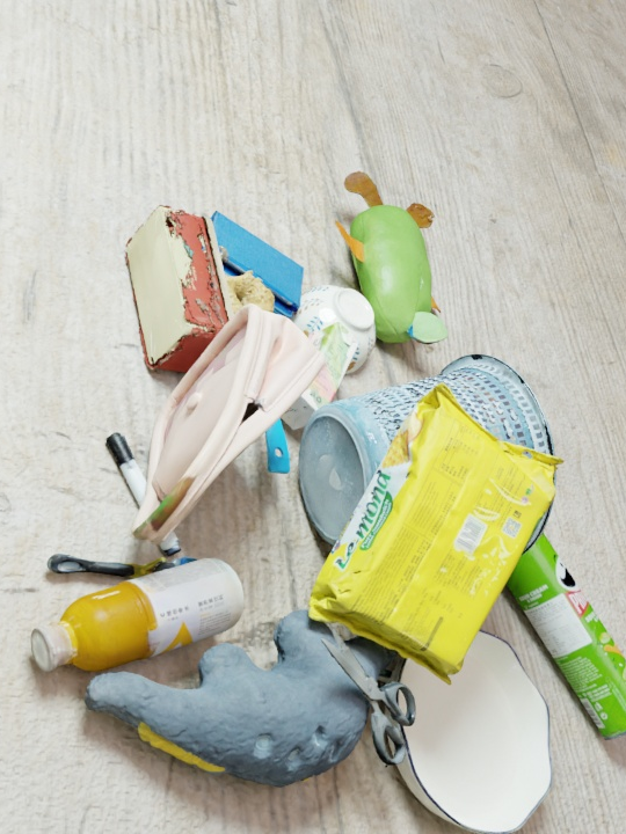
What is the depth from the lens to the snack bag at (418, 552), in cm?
97.9
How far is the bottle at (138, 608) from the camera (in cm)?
90.7
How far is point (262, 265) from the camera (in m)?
1.227
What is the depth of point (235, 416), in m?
0.912
